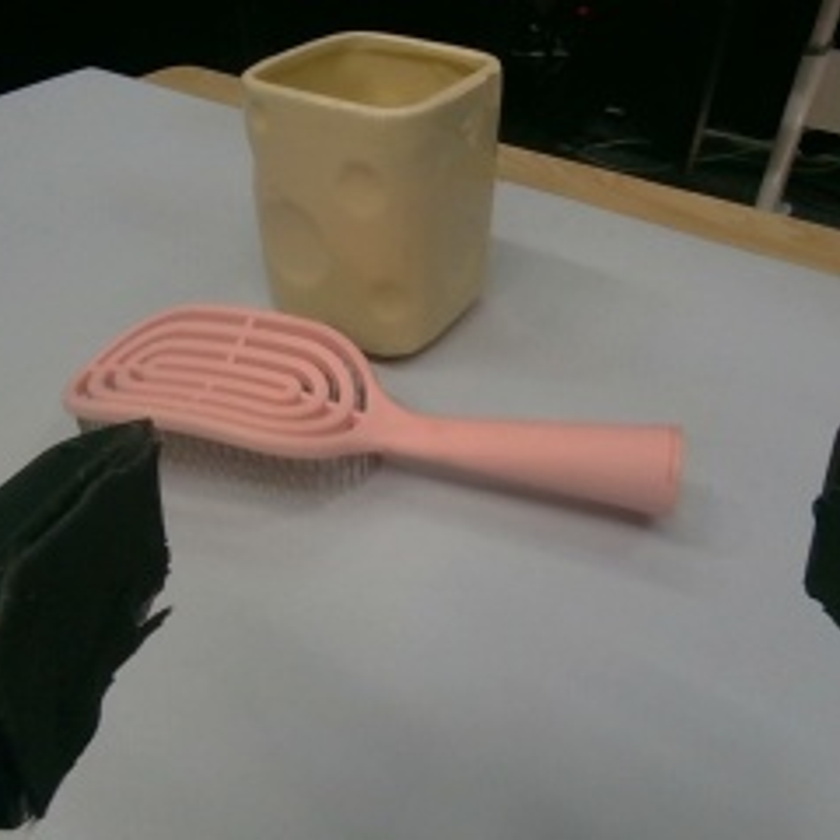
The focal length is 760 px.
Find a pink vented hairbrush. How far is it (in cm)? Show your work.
Pixel: (243, 376)
Endpoints: (104, 353), (679, 456)
Apparent size = √((679 - 104)² + (456 - 353)²) = 584 px
Physical size ≈ 21.3 cm
Depth = focal length · physical size / apparent size = 760 · 21.3 / 584 = 27.7 cm
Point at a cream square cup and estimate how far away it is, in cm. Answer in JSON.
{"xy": [355, 204], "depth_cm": 28.1}
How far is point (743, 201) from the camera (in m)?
1.770
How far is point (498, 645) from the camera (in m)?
0.230
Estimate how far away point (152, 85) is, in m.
0.602
